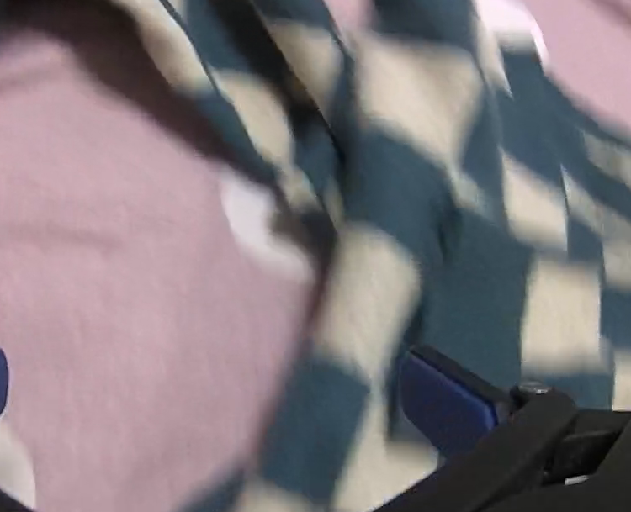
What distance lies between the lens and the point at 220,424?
21.1 centimetres

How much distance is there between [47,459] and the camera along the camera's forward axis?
0.619 feet

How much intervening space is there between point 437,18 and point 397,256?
0.330ft

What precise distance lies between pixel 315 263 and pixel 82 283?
0.293 feet

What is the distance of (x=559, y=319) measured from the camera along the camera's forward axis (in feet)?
0.82

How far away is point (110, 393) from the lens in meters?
0.20

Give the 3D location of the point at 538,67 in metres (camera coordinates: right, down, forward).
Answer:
(0.131, -0.104, 0.334)

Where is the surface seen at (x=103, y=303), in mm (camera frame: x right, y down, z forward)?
(-75, 18, 215)

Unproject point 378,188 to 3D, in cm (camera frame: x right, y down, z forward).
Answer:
(2.2, -2.3, 21.9)

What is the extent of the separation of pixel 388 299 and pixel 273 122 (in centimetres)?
8.3

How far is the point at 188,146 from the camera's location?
0.812 feet

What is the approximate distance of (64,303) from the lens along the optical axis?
0.21 meters

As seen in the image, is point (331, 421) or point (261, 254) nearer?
point (331, 421)

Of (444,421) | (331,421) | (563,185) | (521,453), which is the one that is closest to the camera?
(521,453)

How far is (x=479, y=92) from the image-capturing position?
0.24 m

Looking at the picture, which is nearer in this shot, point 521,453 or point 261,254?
point 521,453

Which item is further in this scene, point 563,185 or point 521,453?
point 563,185

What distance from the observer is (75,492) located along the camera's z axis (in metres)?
0.19

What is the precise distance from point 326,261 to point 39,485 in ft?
0.44

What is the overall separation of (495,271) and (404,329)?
0.157 ft

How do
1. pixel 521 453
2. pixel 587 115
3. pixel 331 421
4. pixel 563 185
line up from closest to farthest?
pixel 521 453, pixel 331 421, pixel 563 185, pixel 587 115

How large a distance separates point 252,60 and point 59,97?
81mm

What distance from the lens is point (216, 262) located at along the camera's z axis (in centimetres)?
23.5
